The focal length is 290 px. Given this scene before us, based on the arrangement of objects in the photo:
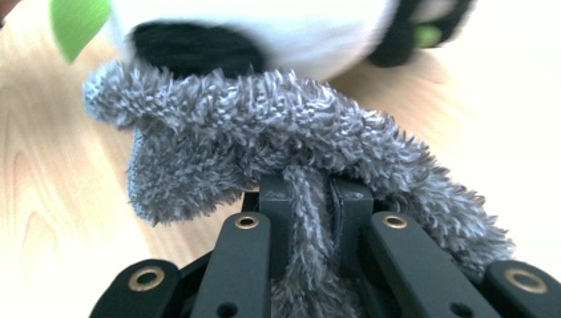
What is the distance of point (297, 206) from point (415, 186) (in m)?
0.03

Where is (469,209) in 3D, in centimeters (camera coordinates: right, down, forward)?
(5.1, 1.4, 7.8)

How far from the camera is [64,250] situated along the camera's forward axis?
16.9cm

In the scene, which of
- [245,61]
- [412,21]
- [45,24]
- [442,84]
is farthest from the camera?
[45,24]

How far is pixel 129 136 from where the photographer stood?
212 mm

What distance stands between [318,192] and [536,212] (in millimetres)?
154

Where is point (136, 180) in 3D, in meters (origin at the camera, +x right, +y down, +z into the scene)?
(-0.047, 0.007, 0.094)

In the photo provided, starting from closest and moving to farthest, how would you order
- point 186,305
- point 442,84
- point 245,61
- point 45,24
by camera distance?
point 186,305, point 245,61, point 442,84, point 45,24

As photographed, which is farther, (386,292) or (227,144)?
(227,144)

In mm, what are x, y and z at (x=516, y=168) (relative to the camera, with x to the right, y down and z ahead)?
(144, 6, 175)

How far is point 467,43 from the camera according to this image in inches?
9.35

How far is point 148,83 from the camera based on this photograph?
82 mm

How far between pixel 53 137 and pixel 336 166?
0.757 feet

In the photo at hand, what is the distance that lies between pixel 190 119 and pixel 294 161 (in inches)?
1.28

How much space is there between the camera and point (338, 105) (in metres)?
0.08

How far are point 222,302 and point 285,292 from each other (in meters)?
0.04

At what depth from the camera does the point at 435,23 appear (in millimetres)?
157

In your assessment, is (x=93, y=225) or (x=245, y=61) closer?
(x=245, y=61)

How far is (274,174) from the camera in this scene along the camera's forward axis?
0.291 feet

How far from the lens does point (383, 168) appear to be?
8.1 cm

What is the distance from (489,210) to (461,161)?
0.03 meters

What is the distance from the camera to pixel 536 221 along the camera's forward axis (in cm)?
15.8
